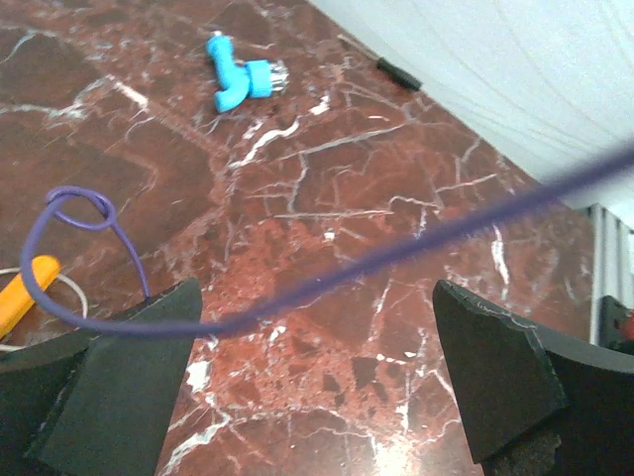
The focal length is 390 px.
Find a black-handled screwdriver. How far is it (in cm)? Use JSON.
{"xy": [397, 73], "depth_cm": 56.7}
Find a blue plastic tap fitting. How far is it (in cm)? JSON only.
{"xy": [259, 78], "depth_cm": 40.5}
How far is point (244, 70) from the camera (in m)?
0.406
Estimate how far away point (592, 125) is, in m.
0.572
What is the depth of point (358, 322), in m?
0.335
